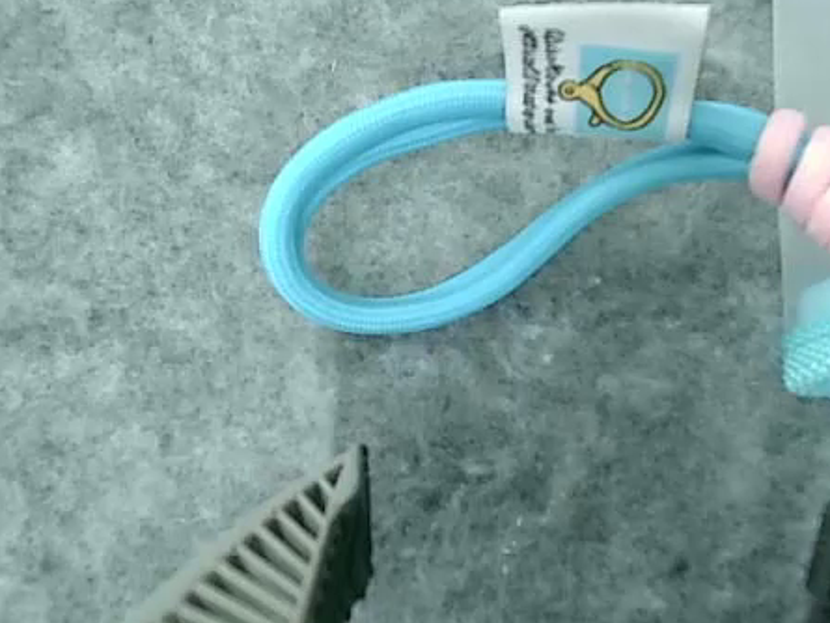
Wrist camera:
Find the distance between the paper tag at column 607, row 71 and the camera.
It's 11.4 centimeters away.

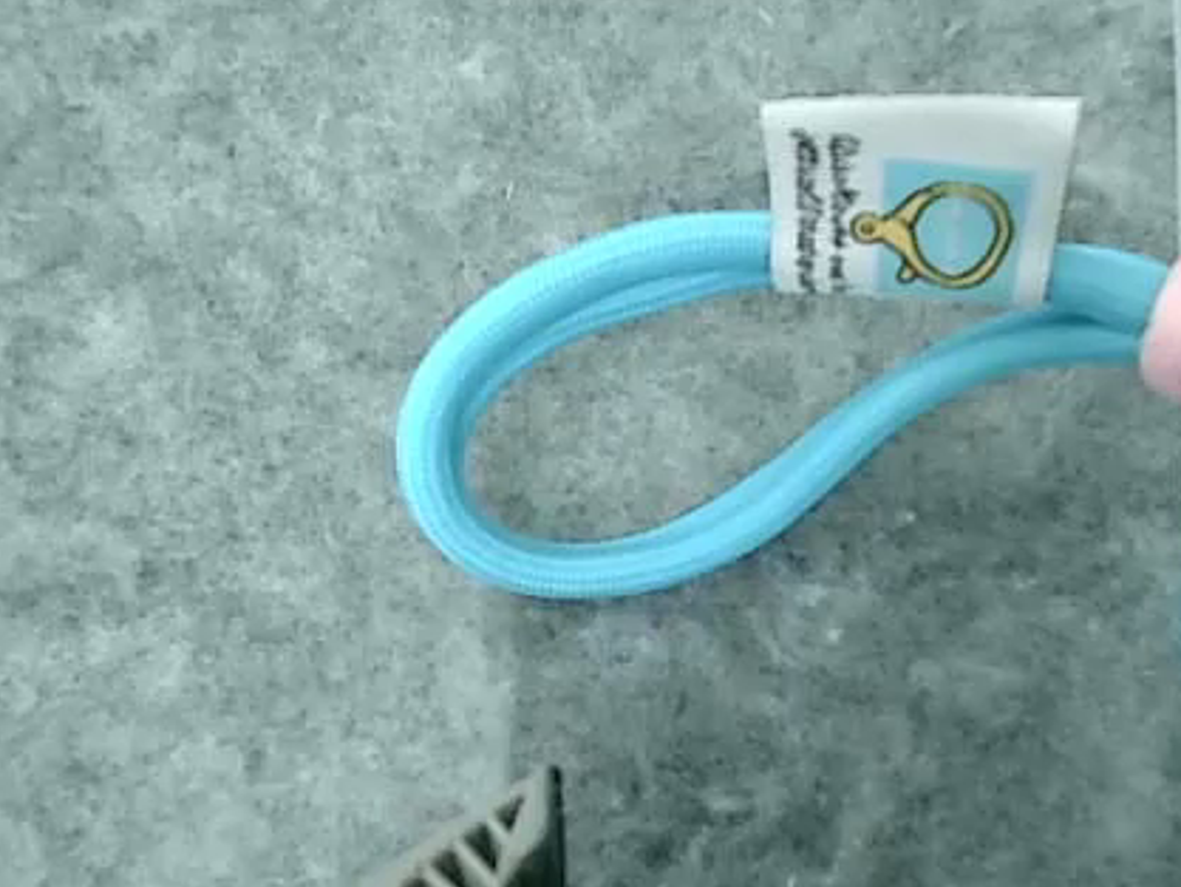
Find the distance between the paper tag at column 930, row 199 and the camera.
It's 11.3 centimeters away.

